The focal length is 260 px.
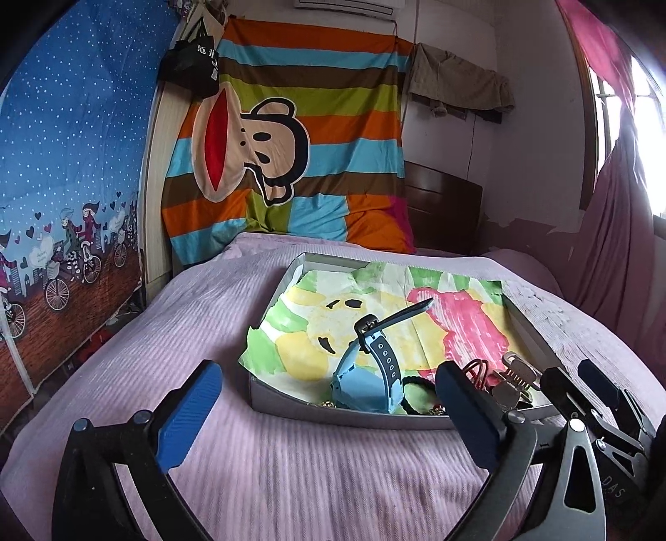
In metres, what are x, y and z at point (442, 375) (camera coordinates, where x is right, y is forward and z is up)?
(0.050, 0.100, -0.038)

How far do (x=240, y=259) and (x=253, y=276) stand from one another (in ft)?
0.508

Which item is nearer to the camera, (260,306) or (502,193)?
(260,306)

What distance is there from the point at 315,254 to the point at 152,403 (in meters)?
0.297

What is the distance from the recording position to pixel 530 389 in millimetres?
213

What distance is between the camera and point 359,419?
159 mm

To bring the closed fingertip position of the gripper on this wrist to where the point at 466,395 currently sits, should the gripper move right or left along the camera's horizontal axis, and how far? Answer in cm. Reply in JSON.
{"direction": "right", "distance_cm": 5.1}

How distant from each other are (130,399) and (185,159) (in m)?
1.299

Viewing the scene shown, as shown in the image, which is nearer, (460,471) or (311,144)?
(460,471)

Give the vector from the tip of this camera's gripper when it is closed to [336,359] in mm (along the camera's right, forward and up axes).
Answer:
(7, 104, -31)

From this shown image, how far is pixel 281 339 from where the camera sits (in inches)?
9.10

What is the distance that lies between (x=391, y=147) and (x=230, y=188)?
944mm

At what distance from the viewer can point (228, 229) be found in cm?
107.8

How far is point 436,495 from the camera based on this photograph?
4.63 inches

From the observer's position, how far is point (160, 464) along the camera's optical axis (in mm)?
49

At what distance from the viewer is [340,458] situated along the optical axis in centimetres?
14.1

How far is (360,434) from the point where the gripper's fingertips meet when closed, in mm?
78

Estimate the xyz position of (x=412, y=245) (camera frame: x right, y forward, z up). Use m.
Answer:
(0.433, 1.262, 0.231)

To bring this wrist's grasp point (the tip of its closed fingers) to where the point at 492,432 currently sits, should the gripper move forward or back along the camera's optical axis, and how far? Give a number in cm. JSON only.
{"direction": "back", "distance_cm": 7.2}

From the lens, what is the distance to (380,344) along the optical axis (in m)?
0.170

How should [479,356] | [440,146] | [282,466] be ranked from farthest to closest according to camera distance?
1. [440,146]
2. [479,356]
3. [282,466]

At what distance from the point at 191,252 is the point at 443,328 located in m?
1.184

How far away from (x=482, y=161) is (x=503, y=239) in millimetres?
614

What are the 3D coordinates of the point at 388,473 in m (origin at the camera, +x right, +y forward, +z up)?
(0.039, 0.133, -0.121)

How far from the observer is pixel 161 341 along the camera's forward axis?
0.178 meters

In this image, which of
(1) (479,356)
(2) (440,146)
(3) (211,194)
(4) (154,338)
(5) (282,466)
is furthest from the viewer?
(2) (440,146)
